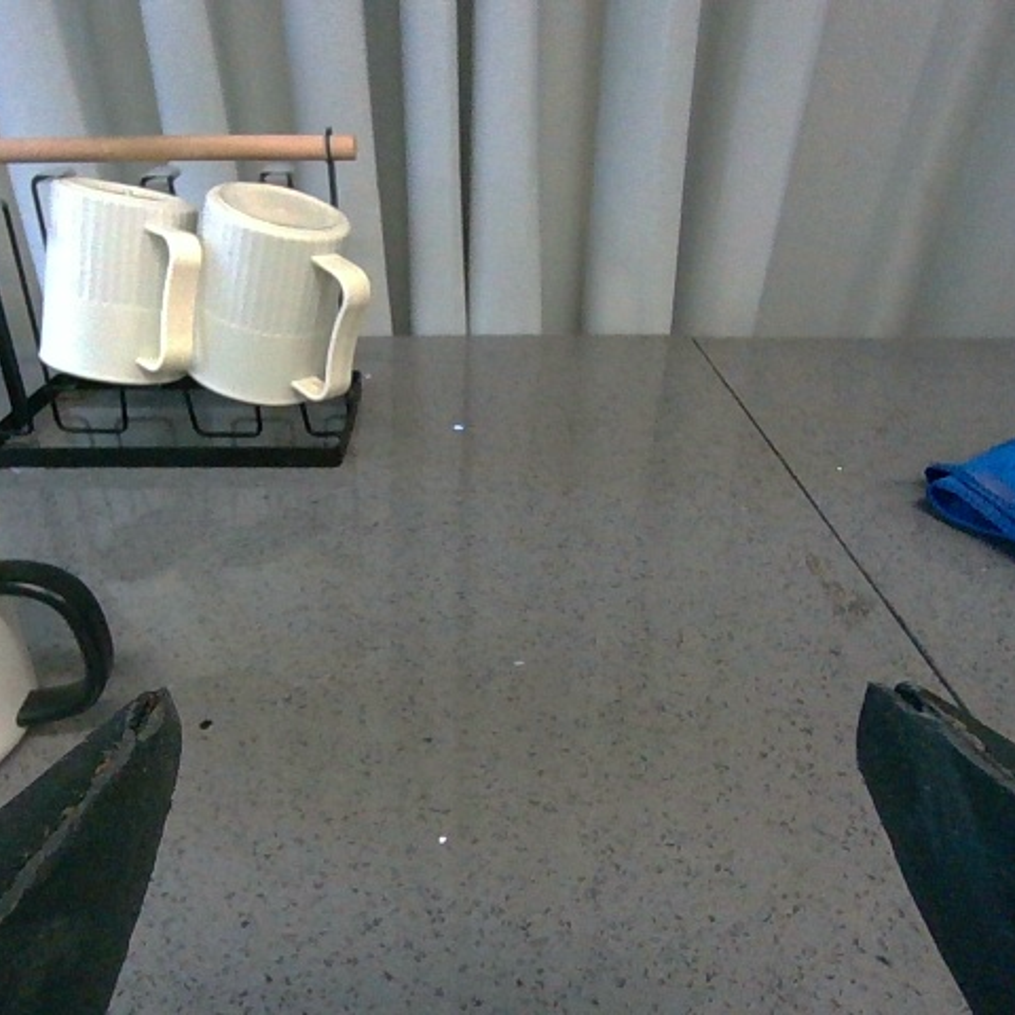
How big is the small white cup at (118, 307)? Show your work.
Actual span ≈ 10.3 cm
Edges: (115, 381), (125, 185)
Span in pixels = sqrt((125 - 115)^2 + (381 - 185)^2) = 196 px
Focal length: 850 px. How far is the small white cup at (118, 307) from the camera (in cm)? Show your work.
Distance from the camera = focal length * actual span / span in pixels = 850 * 10.3 / 196 = 44.7 cm
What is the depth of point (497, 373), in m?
0.649
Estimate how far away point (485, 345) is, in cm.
70.5
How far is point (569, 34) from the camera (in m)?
0.628
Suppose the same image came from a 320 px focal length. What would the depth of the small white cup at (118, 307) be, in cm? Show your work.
Distance from the camera = focal length * actual span / span in pixels = 320 * 10.3 / 196 = 16.8 cm
